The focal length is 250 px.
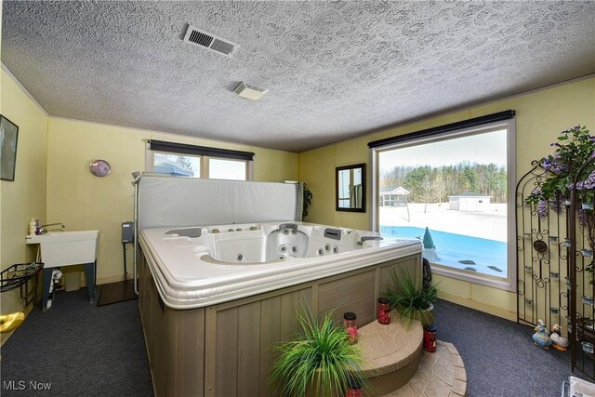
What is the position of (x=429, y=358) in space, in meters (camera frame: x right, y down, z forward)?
(0.90, 1.08, 1.66)

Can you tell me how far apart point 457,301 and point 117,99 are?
4142 millimetres

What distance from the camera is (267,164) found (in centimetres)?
471

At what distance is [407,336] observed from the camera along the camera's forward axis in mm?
1592

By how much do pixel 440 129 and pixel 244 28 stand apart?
239 centimetres

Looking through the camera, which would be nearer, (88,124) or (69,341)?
(69,341)

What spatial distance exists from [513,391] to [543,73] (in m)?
2.31

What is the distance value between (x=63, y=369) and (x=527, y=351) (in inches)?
129

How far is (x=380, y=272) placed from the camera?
6.02 feet

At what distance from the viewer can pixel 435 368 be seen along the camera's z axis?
1.57 metres

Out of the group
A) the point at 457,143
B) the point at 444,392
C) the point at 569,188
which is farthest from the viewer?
the point at 457,143

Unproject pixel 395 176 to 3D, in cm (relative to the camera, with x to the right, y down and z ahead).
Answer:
(138, -31, 345)

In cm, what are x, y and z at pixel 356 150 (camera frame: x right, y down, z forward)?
(94, -77, 392)

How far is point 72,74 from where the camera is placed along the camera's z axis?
201 centimetres

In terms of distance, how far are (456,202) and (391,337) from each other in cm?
196

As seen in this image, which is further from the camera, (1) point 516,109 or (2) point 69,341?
(1) point 516,109

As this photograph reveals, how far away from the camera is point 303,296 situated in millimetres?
1398

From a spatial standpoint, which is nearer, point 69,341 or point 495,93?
point 69,341

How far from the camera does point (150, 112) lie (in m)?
2.82

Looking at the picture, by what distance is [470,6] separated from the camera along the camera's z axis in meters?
1.32

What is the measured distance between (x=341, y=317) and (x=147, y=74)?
2.36 metres

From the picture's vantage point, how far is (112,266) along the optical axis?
10.7 feet

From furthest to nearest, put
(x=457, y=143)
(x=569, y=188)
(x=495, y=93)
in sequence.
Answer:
(x=457, y=143), (x=495, y=93), (x=569, y=188)
